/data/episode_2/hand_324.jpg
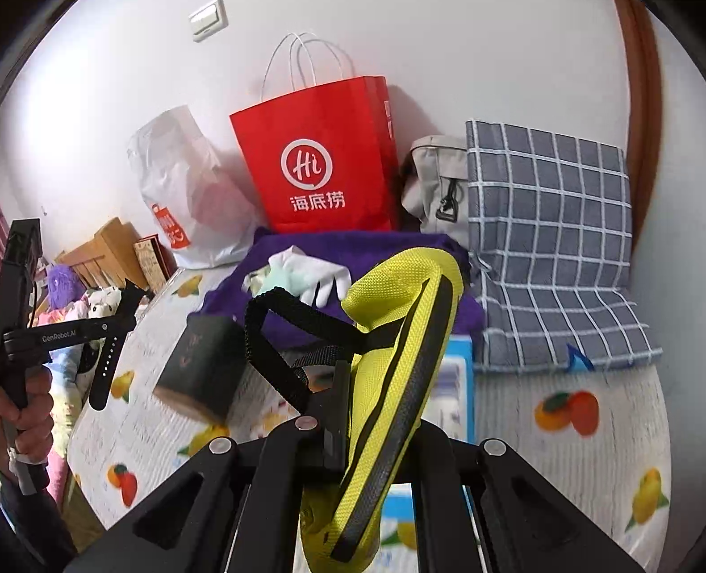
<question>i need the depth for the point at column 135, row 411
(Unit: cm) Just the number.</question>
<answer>28.4</answer>
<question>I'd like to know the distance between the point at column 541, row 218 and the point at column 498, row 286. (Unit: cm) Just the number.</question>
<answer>10.6</answer>
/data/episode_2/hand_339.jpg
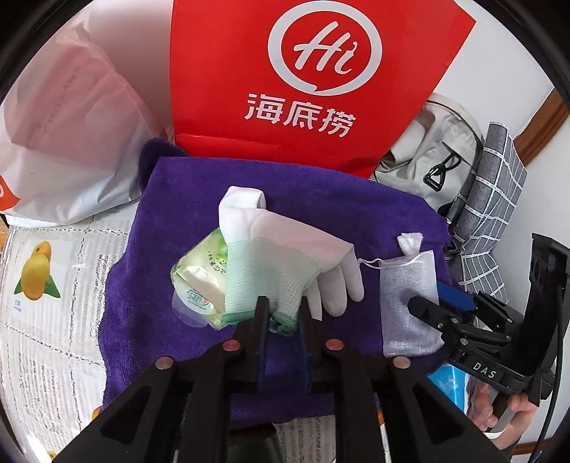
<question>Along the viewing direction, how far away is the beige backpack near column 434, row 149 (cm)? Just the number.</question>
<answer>21.3</answer>
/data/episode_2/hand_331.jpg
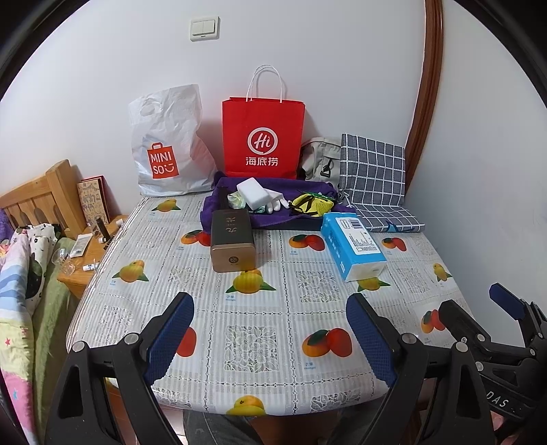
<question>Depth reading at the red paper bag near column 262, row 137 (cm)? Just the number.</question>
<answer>55.4</answer>
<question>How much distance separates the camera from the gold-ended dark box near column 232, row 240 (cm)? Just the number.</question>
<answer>37.4</answer>
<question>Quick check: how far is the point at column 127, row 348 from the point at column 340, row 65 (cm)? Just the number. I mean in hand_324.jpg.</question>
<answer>64.3</answer>
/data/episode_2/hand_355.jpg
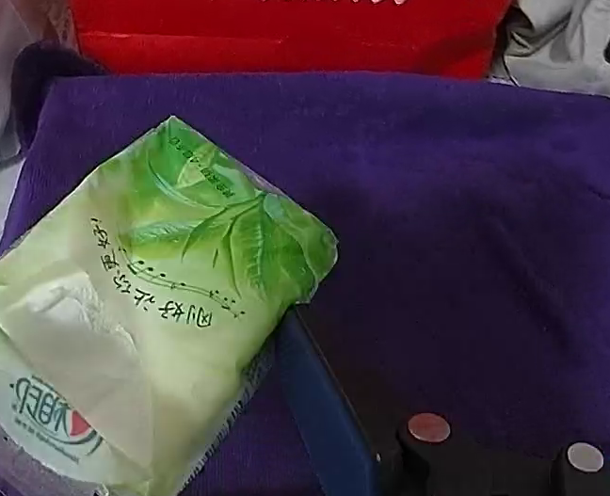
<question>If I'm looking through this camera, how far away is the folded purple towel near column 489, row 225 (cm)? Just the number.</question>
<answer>29.0</answer>
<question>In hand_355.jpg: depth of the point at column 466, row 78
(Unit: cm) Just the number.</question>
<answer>30.8</answer>
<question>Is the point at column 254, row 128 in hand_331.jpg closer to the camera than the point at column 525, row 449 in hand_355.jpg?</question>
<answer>No</answer>
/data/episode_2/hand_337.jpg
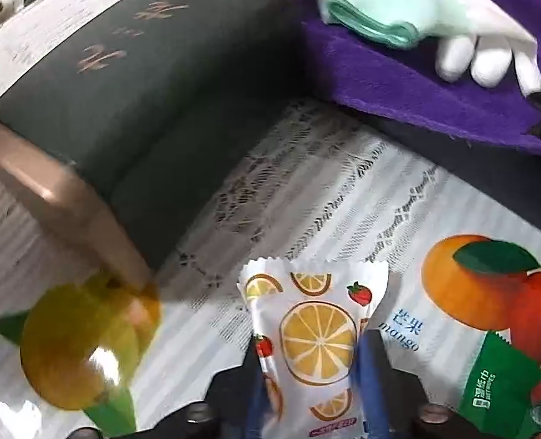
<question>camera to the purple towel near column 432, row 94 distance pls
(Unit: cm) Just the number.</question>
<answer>13.6</answer>
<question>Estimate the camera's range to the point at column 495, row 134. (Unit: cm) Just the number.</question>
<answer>12.0</answer>
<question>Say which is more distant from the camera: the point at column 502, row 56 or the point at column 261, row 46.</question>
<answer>point at column 502, row 56</answer>
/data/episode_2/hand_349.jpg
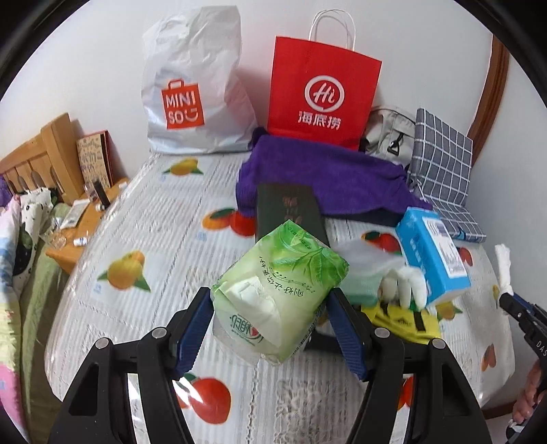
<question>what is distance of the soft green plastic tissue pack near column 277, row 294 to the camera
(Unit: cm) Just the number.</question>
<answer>10.4</answer>
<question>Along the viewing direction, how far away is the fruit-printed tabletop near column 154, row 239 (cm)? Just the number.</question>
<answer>27.2</answer>
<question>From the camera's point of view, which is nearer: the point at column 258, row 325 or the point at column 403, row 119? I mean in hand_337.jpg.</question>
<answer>point at column 258, row 325</answer>
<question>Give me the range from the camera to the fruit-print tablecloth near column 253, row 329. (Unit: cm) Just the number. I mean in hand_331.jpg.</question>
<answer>31.2</answer>
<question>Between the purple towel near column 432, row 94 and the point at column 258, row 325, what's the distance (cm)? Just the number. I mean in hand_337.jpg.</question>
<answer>10.8</answer>
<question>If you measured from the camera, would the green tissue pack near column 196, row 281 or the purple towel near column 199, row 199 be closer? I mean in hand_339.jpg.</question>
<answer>green tissue pack</answer>
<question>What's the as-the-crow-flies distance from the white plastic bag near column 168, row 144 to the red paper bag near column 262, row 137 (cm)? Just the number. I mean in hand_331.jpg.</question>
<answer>26.4</answer>
